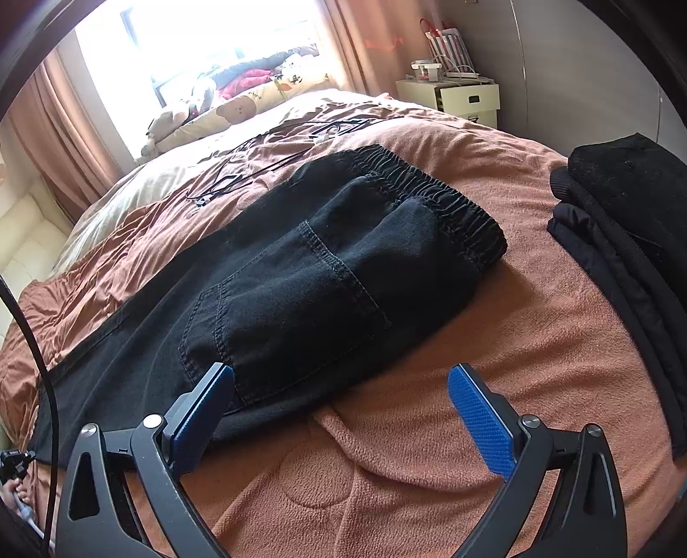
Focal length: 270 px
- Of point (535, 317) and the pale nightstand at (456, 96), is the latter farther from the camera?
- Yep.
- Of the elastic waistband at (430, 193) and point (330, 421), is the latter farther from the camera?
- Nope.
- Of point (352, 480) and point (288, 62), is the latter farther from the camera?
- Yep.
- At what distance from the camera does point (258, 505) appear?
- 12.5 centimetres.
